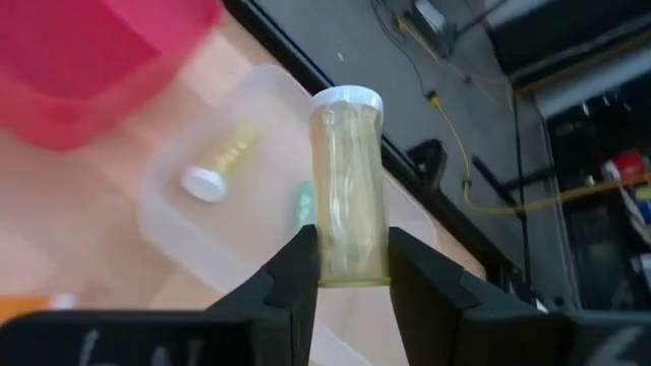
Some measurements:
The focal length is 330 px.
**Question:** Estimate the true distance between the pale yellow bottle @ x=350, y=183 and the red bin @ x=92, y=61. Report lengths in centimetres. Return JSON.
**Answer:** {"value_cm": 21.0}

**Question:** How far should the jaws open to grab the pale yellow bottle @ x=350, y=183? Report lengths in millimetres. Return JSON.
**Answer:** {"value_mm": 25}

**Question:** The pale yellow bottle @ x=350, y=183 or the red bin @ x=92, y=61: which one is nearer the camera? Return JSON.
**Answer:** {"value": "pale yellow bottle"}

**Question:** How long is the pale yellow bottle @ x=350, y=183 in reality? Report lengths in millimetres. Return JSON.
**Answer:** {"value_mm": 76}

